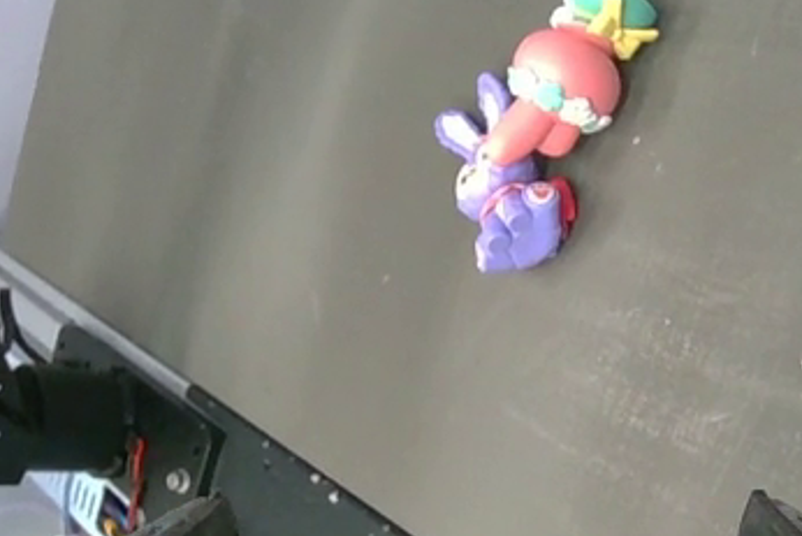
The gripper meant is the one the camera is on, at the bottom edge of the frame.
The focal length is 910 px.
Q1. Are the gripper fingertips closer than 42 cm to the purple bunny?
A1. yes

